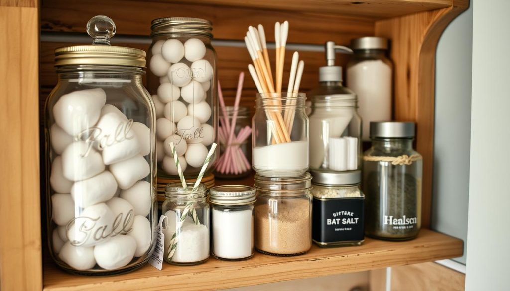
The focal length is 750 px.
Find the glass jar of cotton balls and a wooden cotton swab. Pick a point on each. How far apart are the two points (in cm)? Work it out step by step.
Glass jar of cotton balls: pixel (99, 158), depth ≈ 70.3 cm
Wooden cotton swab: pixel (265, 50), depth ≈ 82.4 cm
Gap in the image plane ≈ 19.6 cm
Depth gap = 82.4 − 70.3 = 12.1 cm
Distance = √(gap in the image plane² + depth gap²) = √(19.6² + 12.1²) = 23.0 cm
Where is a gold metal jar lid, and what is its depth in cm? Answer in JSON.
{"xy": [100, 48], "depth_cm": 70.9}
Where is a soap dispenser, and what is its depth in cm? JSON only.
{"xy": [333, 120], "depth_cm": 84.5}
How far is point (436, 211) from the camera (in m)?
0.90
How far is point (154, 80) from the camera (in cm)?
80.0
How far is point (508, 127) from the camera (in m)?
0.72
